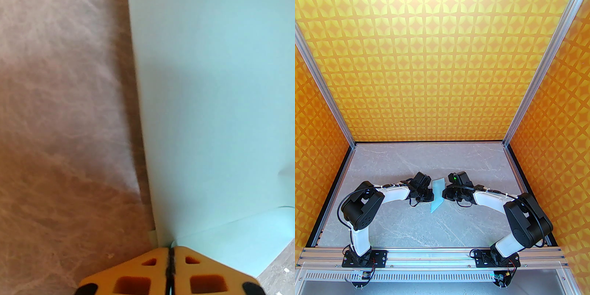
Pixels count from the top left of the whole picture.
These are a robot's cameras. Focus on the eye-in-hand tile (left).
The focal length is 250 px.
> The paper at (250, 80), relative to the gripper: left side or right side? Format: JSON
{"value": "right"}
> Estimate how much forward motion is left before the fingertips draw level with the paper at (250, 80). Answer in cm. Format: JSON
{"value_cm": 1.6}
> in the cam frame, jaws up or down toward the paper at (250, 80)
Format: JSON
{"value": "up"}
